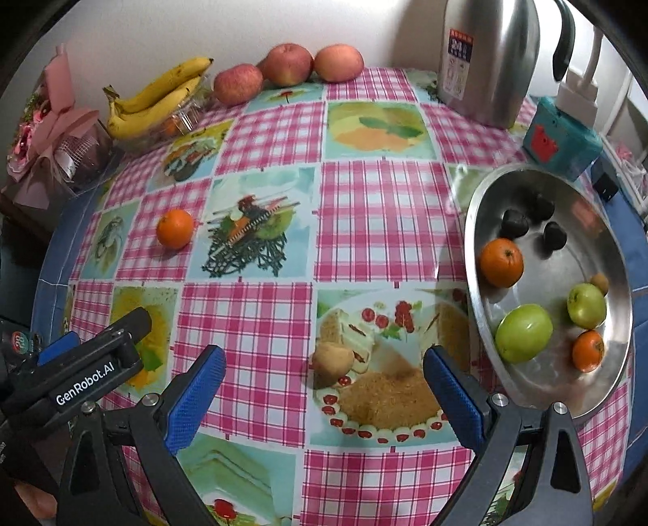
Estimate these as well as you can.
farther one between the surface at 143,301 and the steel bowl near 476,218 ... the surface at 143,301
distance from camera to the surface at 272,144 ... 0.246 m
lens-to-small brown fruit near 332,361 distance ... 0.146 m
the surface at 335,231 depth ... 0.199 m
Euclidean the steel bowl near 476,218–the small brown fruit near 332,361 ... 0.141 m
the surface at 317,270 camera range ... 0.190 m
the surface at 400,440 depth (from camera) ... 0.139 m
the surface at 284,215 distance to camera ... 0.212 m
